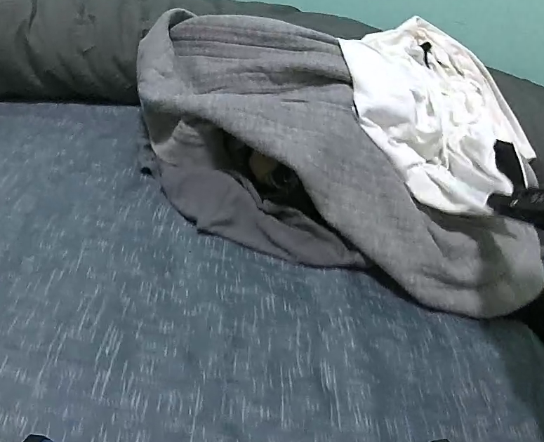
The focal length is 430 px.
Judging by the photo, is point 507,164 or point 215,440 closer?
point 215,440

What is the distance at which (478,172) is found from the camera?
45.0cm

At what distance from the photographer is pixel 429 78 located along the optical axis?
515 millimetres

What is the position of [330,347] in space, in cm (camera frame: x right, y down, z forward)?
(4.2, 8.8, 29.4)

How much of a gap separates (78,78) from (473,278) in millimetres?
495

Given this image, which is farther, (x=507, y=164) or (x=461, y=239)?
(x=507, y=164)

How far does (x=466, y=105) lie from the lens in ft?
1.782

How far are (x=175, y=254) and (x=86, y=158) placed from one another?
0.168 meters

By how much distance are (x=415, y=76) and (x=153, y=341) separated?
423 millimetres

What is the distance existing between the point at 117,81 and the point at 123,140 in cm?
9.6

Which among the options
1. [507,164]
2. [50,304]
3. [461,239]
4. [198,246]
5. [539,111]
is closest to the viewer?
[50,304]

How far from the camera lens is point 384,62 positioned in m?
0.468

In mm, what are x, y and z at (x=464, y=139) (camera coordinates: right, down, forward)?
(232, -108, 487)

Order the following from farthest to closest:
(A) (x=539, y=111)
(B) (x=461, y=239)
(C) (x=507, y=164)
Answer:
(A) (x=539, y=111), (C) (x=507, y=164), (B) (x=461, y=239)

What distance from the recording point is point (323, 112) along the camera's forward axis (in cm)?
41.1

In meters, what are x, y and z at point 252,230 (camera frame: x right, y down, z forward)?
(-0.017, 0.008, 0.373)

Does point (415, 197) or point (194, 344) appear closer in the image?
point (194, 344)

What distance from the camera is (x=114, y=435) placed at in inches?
7.57

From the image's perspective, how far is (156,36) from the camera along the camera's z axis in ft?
1.523

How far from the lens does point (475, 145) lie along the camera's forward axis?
1.575 ft

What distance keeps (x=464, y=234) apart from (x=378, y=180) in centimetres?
10.7

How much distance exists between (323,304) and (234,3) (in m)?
0.549

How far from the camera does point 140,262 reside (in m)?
0.307
